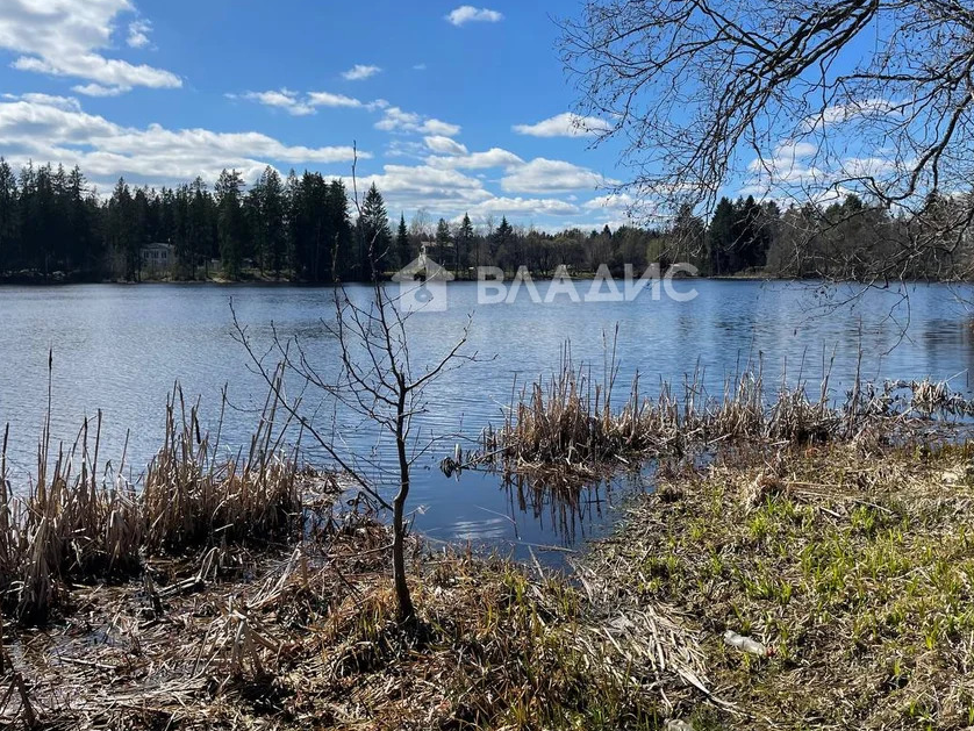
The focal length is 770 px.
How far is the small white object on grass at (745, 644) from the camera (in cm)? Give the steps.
Edge pixels: (723, 636), (767, 651)
True size ≈ 27.0 cm
Apparent size = sqrt((767 - 723)^2 + (651 - 636)^2) = 46 px
Depth = focal length * true size / apparent size = 770 * 27.0 / 46 = 452.0 cm
